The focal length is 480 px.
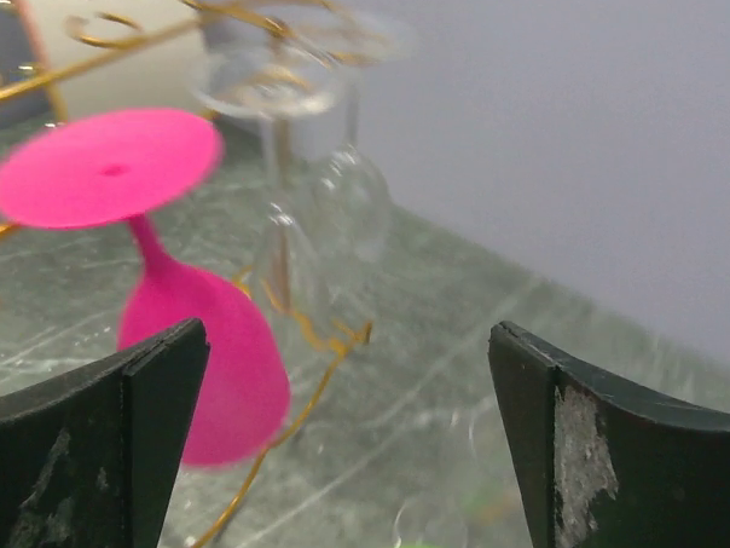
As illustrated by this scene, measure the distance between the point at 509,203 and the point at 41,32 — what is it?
54.4cm

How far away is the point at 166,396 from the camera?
4.70 inches

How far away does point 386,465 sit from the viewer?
45.0 centimetres

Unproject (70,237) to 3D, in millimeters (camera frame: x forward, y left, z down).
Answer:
(582, 363, -45)

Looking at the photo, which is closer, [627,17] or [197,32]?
[627,17]

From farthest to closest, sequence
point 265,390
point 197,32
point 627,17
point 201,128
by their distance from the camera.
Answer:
point 197,32, point 627,17, point 265,390, point 201,128

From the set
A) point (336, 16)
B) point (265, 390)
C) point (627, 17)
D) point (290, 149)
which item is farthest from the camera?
point (290, 149)

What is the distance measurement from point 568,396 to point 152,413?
0.093 m

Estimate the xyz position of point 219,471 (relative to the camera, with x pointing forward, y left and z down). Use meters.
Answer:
(0.427, 0.131, 0.177)

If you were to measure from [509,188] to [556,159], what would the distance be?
0.233 ft

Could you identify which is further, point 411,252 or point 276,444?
point 411,252

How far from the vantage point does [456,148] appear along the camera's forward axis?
59.0 cm

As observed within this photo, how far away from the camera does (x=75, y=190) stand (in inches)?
6.17

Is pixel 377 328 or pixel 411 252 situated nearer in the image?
pixel 377 328

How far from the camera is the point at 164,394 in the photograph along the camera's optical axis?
0.389 ft

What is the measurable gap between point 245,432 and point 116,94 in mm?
455

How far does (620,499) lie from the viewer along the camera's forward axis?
73 mm

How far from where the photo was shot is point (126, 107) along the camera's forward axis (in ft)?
1.795

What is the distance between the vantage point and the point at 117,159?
0.171m

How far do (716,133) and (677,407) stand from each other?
18.31 inches

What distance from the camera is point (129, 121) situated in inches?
7.32

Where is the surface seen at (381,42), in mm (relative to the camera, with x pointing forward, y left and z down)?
(253, -9, -124)

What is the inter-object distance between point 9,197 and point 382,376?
406 mm
